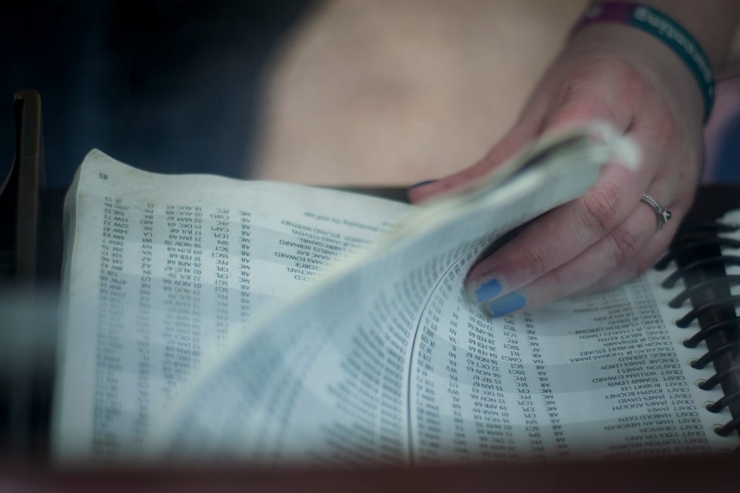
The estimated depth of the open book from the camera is 54.8 cm.
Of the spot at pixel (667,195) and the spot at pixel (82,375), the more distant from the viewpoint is the spot at pixel (667,195).
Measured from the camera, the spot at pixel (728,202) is 73.2 cm away.
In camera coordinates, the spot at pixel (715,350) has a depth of 61.8 cm.
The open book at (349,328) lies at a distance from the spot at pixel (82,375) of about 14.1 cm.
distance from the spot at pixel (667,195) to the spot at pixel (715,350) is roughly 13.9 cm
